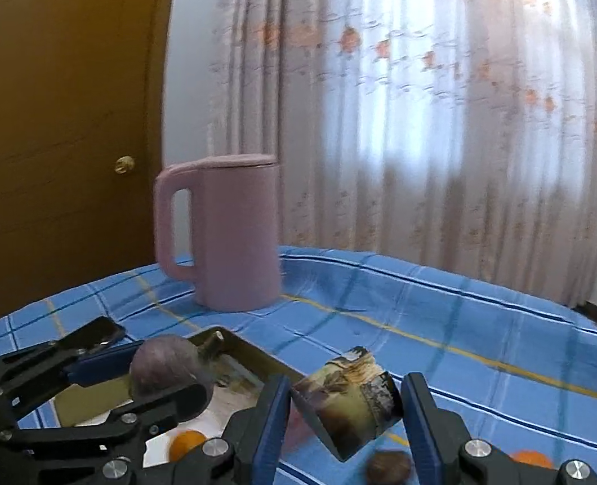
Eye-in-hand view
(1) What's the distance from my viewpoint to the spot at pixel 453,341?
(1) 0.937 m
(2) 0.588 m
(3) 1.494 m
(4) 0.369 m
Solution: 4
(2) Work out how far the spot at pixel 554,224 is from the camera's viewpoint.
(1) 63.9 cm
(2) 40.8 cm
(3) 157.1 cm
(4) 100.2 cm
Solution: 3
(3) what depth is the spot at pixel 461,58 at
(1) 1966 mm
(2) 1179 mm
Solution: 2
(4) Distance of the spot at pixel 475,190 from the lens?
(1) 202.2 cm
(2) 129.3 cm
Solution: 2
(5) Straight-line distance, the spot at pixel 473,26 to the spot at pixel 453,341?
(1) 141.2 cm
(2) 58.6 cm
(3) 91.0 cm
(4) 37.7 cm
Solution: 1
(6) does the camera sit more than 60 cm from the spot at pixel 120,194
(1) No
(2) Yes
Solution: 2
